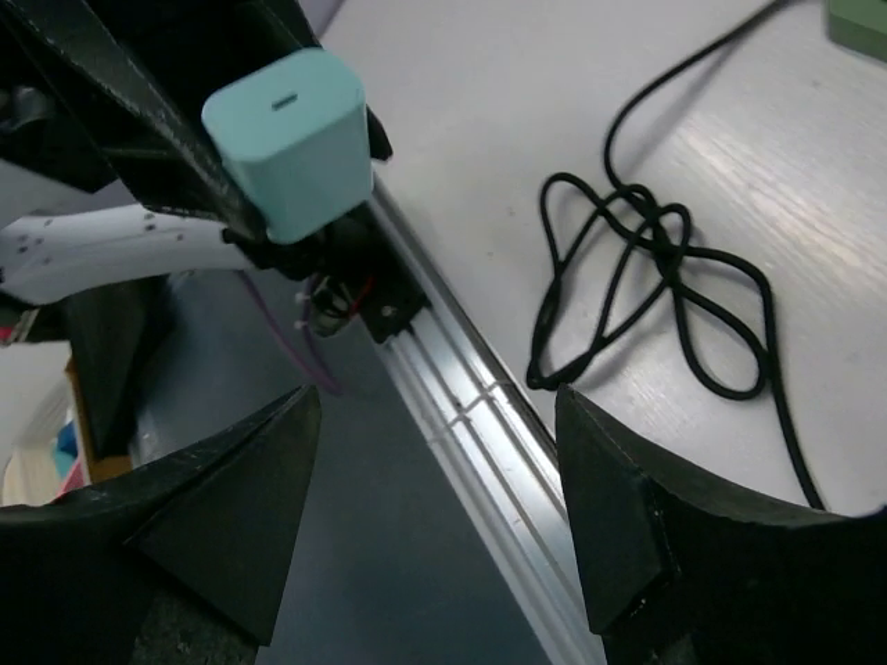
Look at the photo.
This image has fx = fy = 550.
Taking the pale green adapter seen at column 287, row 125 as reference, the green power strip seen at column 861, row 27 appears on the right side in the photo.
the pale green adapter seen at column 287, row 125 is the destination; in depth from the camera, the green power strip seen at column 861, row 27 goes closer
